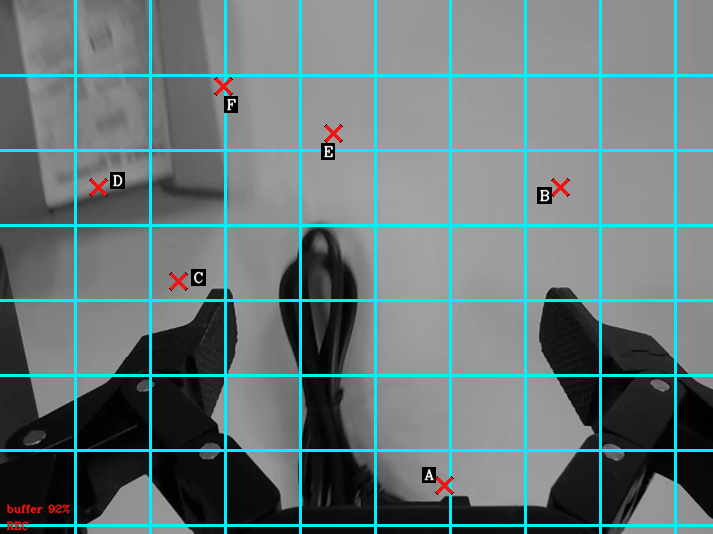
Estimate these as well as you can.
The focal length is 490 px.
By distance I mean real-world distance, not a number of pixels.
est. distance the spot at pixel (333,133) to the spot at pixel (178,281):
160 mm
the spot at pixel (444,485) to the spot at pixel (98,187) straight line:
323 mm
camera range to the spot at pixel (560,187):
254 mm
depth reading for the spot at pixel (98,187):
364 mm
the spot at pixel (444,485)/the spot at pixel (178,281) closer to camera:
the spot at pixel (444,485)
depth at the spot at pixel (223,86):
319 mm
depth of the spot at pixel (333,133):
296 mm
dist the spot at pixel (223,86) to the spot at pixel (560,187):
220 mm
